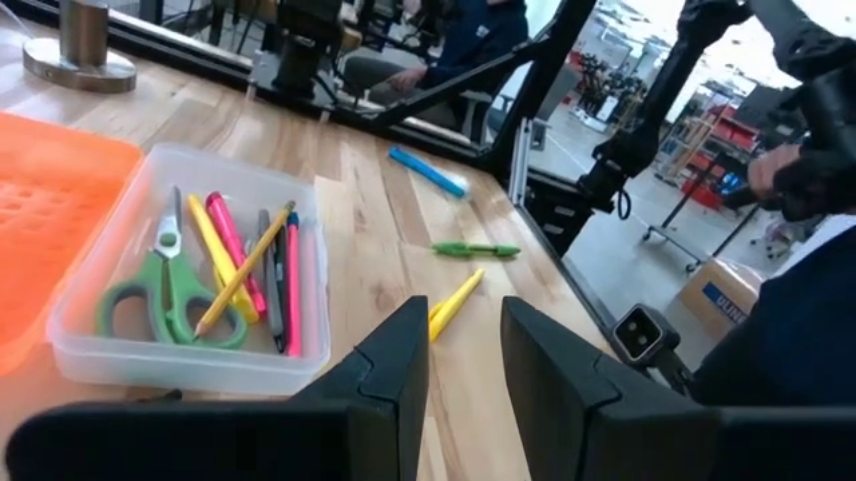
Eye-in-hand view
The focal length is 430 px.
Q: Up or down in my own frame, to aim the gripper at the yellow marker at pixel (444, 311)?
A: Down.
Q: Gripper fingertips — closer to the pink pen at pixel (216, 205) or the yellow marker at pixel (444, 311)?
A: The yellow marker.
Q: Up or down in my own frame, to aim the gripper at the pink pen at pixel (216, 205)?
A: Down.
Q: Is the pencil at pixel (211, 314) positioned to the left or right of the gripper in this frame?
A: Left.
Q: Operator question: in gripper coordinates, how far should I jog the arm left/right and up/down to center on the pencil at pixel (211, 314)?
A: Left by 14.0 centimetres / down by 7.0 centimetres.
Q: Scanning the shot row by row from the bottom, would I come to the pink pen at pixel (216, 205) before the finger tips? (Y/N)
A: N.
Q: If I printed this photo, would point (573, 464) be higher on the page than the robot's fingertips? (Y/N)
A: N.
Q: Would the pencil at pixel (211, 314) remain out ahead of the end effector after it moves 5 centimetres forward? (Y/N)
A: Y.
